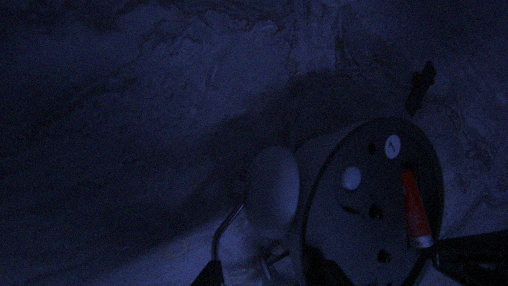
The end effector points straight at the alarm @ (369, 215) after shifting 5.4cm right and 1.4cm up.
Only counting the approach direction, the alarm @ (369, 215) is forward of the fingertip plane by 2.3cm.
